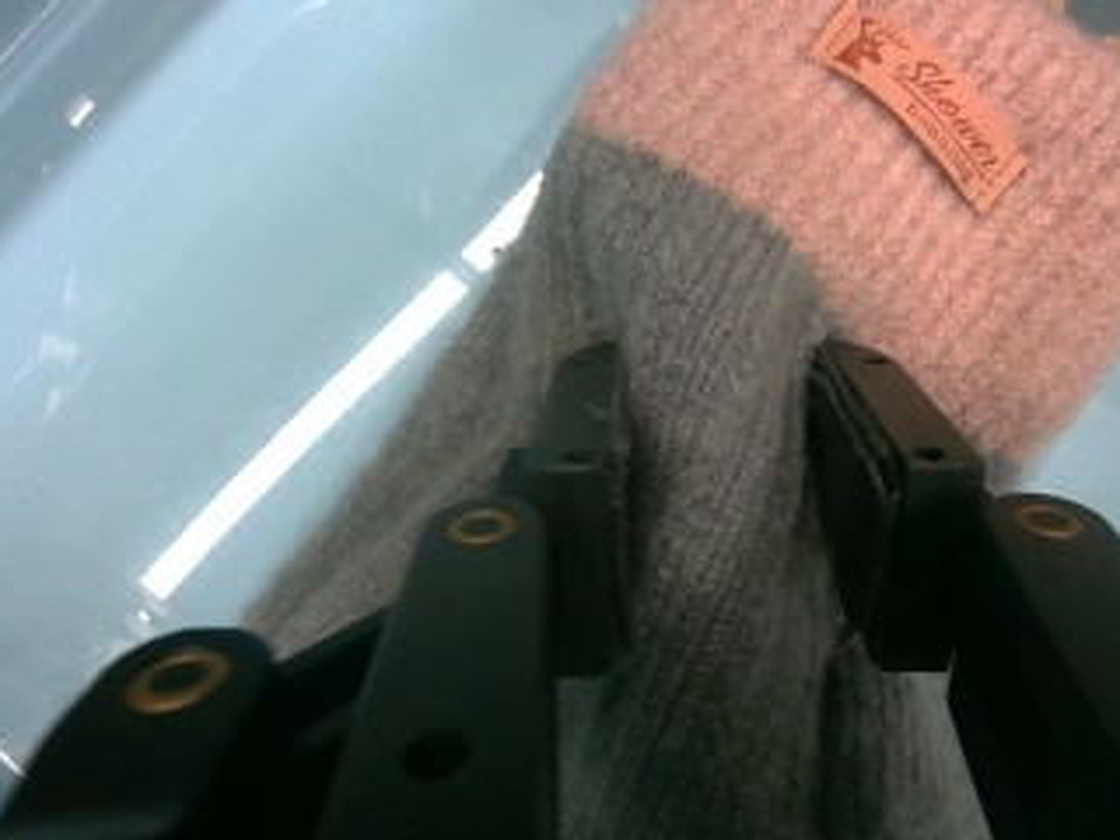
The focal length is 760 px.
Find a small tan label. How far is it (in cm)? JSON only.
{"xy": [922, 82], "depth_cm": 10.0}
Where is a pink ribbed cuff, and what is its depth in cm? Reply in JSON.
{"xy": [960, 225], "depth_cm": 10.1}
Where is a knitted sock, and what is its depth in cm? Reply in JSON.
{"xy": [701, 579], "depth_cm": 8.8}
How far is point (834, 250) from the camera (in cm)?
10.0
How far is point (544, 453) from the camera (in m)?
0.080
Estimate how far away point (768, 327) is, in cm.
9.6
